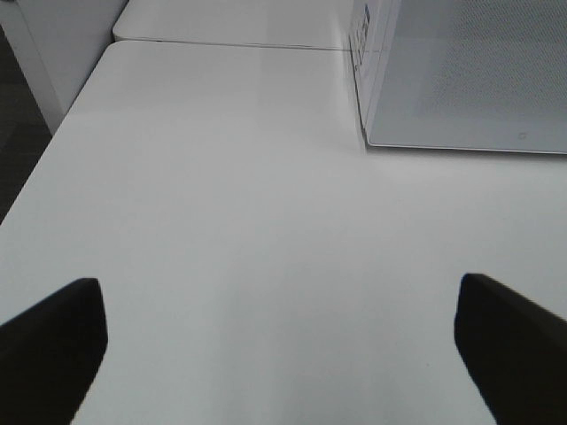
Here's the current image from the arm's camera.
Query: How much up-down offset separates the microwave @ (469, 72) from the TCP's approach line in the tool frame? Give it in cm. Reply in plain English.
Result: 2.8 cm up in the wrist view.
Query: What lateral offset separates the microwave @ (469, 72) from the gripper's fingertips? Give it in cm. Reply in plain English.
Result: It's 19.7 cm right.
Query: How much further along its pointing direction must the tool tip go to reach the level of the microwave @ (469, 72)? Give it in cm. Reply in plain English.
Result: The microwave @ (469, 72) is 35.9 cm ahead.
